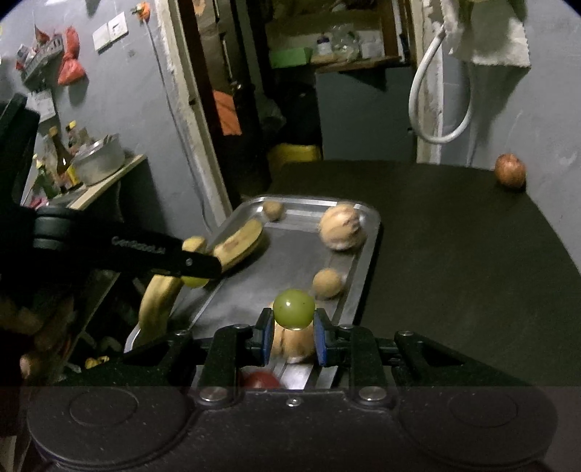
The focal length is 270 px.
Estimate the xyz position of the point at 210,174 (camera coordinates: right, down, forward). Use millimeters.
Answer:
(-293, -262, 901)

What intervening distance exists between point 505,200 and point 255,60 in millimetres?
1789

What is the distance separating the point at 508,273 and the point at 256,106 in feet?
5.147

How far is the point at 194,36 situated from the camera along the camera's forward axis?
650mm

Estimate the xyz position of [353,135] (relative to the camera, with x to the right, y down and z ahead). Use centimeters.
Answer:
(25.2, -48.0, 106.1)

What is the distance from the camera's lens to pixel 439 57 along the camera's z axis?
492 mm

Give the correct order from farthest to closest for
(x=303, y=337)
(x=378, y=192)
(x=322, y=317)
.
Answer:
(x=378, y=192), (x=303, y=337), (x=322, y=317)

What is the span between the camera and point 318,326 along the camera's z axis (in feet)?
0.393

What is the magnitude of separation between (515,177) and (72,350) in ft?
4.229

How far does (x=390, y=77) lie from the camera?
86.8 centimetres

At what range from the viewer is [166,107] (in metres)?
0.730

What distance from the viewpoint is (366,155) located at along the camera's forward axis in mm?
1112

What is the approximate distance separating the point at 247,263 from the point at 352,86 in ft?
3.058

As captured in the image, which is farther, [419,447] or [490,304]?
[490,304]

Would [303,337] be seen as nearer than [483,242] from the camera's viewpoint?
Yes

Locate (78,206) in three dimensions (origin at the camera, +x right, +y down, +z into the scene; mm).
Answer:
(-636, -127, 613)

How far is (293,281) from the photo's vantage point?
290 millimetres

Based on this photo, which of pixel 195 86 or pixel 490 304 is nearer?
pixel 490 304

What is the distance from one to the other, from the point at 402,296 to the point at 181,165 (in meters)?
0.865

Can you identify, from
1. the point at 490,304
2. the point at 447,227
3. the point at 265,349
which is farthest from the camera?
the point at 447,227

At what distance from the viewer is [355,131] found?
104.8cm

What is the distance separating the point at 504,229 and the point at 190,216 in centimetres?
101.2

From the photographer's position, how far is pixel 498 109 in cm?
41.0
